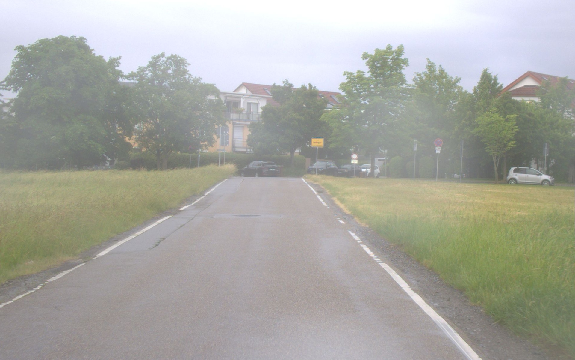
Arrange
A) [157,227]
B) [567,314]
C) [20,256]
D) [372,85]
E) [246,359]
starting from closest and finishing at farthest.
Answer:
1. [246,359]
2. [567,314]
3. [20,256]
4. [157,227]
5. [372,85]

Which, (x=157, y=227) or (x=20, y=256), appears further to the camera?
(x=157, y=227)

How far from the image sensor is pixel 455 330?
31.5 feet

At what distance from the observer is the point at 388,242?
64.3 feet

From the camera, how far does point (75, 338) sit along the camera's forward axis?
8.82 meters

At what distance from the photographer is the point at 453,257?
48.4 feet

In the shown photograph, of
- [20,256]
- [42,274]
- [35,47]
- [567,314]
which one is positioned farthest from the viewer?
[35,47]

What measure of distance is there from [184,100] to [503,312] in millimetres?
70826

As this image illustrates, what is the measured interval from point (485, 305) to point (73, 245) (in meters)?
8.46

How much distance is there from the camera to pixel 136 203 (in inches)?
953

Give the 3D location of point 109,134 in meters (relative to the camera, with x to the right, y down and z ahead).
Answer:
(-13.25, -3.14, 77.15)

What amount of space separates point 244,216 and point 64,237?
1043 centimetres

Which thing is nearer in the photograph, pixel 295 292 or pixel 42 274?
pixel 295 292

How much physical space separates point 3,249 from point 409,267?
233 inches

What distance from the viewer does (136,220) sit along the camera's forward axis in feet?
79.5

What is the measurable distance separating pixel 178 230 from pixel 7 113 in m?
53.5

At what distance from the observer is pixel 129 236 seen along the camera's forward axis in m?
20.6

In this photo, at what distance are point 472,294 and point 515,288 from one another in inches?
27.2

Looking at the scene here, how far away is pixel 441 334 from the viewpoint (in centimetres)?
939

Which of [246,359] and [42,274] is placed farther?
[42,274]

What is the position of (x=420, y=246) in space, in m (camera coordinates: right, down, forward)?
(2.30, 1.19, 17.52)

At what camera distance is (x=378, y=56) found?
74792 mm

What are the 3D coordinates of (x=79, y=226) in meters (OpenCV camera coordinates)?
(-3.32, 0.80, 16.55)
